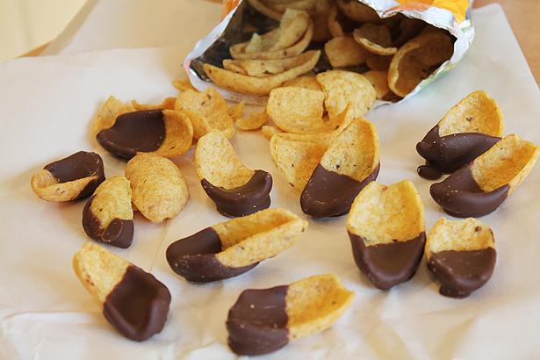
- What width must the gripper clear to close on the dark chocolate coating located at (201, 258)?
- 0.018 meters
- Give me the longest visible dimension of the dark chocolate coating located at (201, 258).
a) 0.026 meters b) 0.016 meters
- a) 0.026 meters
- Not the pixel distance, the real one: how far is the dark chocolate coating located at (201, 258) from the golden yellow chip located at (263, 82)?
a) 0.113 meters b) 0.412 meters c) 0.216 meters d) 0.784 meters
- a) 0.113 meters
